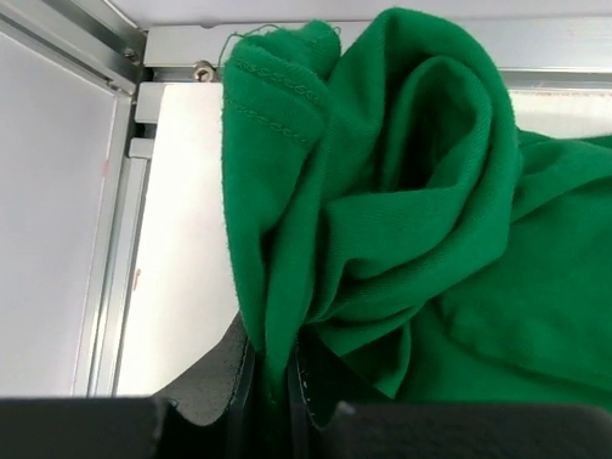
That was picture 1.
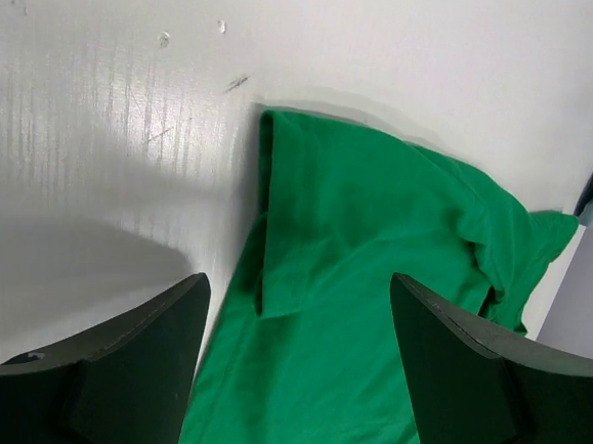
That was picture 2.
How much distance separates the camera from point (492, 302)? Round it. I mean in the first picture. about 15 cm
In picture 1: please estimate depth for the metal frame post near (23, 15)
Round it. about 20 cm
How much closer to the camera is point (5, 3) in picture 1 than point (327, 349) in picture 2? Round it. 4 cm
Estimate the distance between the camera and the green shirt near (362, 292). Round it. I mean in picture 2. about 24 cm
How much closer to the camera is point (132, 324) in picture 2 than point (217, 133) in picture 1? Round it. 12 cm
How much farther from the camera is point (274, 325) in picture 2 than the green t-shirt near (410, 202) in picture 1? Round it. 7 cm
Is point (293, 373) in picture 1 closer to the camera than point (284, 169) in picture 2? yep
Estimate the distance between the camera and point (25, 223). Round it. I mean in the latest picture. about 11 cm
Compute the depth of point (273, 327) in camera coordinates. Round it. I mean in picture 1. about 10 cm
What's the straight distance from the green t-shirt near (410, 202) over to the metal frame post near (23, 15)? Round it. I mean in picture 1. about 19 cm
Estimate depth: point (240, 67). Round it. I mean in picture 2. about 14 cm
